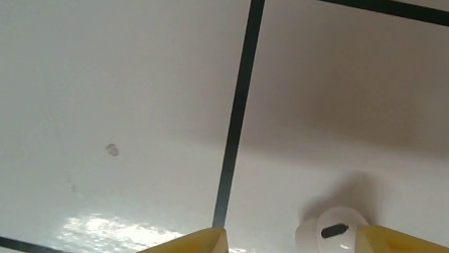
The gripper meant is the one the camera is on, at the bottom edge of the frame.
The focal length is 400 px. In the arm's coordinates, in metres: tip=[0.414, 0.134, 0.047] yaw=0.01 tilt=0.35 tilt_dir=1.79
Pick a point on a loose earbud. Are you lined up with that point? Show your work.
Loose earbud: at (332, 231)
Going straight down, the gripper lands at: (297, 200)
Offset right in the image ≈ 0.010 m
Offset up in the image ≈ -0.004 m
Image right, in the arm's axes = (cos(yaw), sin(yaw)) = (cos(0.01), sin(0.01)) = (1.000, 0.010)
Image up, in the arm's axes = (-sin(yaw), cos(yaw)) = (-0.010, 1.000)
Move = offset right × image right + offset up × image up = 0.010 × (1.000, 0.010) + (-0.004) × (-0.010, 1.000) = (0.010, -0.004) m
New position = tip + move = (0.414, 0.134) + (0.010, -0.004) = (0.424, 0.130) m
Distance to move = √(0.010² + (-0.004)²) = 0.011 m
Lined up (within 0.02 m)? 0.011 < 0.02, so yes
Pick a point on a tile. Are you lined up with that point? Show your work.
Tile: at (113, 56)
Going straight down, the gripper lands at: (297, 200)
Offset right in the image ≈ -0.055 m
Offset up in the image ≈ 0.046 m
Image right, in the arm's axes = (cos(yaw), sin(yaw)) = (cos(0.01), sin(0.01)) = (1.000, 0.010)
Image up, in the arm's axes = (-sin(yaw), cos(yaw)) = (-0.010, 1.000)
Move = offset right × image right + offset up × image up = -0.055 × (1.000, 0.010) + 0.046 × (-0.010, 1.000) = (-0.055, 0.045) m
New position = tip + move = (0.414, 0.134) + (-0.055, 0.045) = (0.359, 0.179) m
Distance to move = √((-0.055)² + 0.045²) = 0.071 m
Lined up (within 0.02 m)? 0.071 ≥ 0.02, so no
